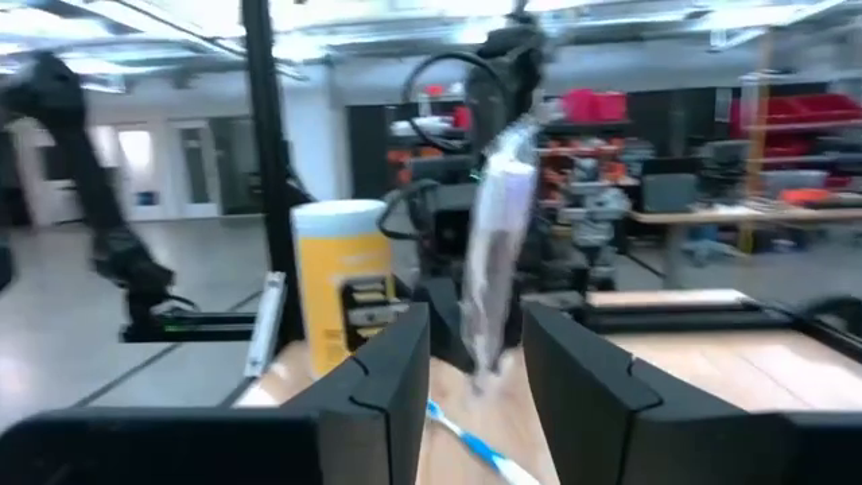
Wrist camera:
<question>from the fingertips, is the toothbrush under 60cm away
(Y/N)</question>
<answer>Y.</answer>
